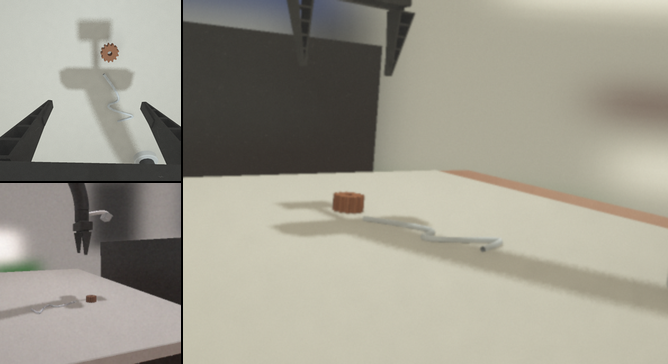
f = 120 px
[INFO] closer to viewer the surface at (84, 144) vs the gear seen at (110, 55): the gear seen at (110, 55)
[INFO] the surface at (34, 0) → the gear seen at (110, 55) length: 19.3 centimetres
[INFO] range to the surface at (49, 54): 30.6 centimetres
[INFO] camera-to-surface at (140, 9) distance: 25.3 centimetres
